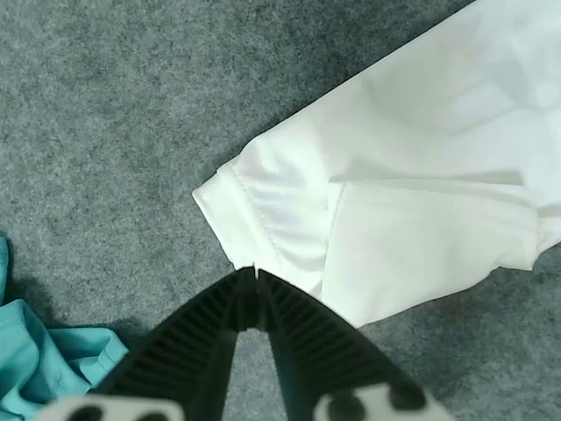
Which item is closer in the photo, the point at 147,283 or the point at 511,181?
the point at 511,181

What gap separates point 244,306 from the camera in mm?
118

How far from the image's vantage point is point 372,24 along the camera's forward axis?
0.706 feet

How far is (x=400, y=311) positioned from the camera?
0.757 feet

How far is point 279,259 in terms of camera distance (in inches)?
8.82

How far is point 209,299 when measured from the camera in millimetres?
113

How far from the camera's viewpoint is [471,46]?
21.1cm

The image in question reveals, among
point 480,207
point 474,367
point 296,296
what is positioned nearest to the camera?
point 296,296

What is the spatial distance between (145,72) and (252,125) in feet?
0.224

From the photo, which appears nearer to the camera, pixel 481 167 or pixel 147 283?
pixel 481 167

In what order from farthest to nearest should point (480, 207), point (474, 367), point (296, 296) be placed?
point (474, 367)
point (480, 207)
point (296, 296)

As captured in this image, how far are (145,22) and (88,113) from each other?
63mm

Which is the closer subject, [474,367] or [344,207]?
[344,207]

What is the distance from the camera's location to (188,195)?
0.242 m

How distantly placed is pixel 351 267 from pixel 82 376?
182 millimetres

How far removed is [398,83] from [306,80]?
0.050 metres

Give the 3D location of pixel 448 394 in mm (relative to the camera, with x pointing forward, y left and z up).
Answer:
(254, -108, -117)

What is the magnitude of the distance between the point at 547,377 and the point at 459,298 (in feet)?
0.256

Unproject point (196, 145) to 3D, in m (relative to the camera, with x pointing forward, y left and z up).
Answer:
(0.235, 0.049, 0.039)

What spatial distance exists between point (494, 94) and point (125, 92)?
0.207m

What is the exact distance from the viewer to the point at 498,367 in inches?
9.75

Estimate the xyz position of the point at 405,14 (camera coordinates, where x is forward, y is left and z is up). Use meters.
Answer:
(0.213, -0.068, 0.105)

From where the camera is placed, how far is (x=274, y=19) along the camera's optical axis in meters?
0.218
